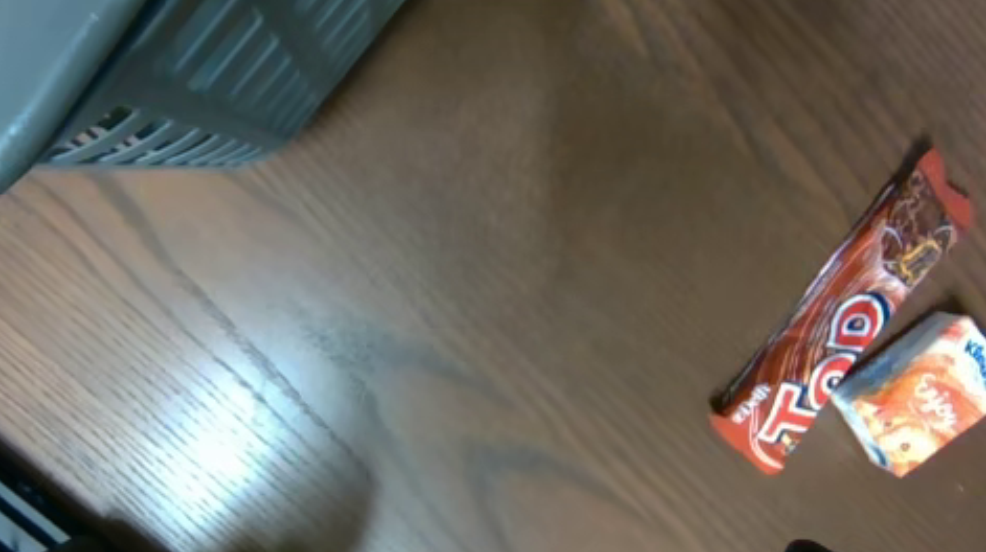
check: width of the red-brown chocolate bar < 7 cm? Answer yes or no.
yes

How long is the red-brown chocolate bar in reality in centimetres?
approx. 17.1 cm

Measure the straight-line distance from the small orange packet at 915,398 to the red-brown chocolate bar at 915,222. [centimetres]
approx. 8.8 cm

